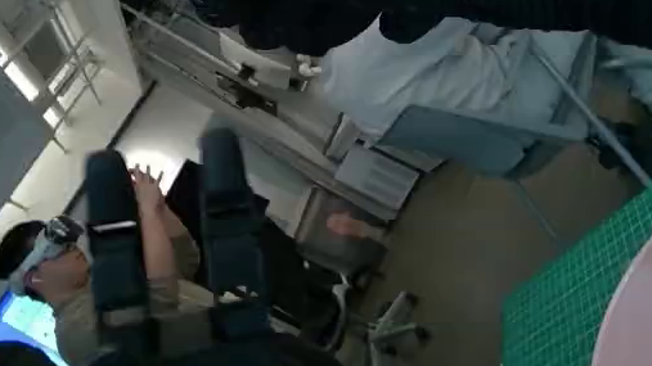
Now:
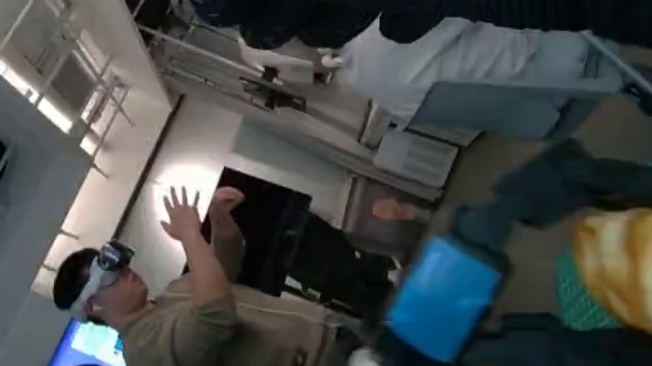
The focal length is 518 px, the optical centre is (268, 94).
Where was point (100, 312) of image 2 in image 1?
[39, 285]
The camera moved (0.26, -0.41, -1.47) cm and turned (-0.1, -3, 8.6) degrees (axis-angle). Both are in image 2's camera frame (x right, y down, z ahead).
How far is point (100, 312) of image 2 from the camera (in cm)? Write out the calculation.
In image 1: (39, 285)
Lens distortion: small
Corrected for the turn = (39, 285) rotated by (0.1, 3, -8.6) degrees = (101, 310)
Parallax in y = 310 - 312 = -2 px, too small to triangulate
Depth by eye: about 128.4 cm
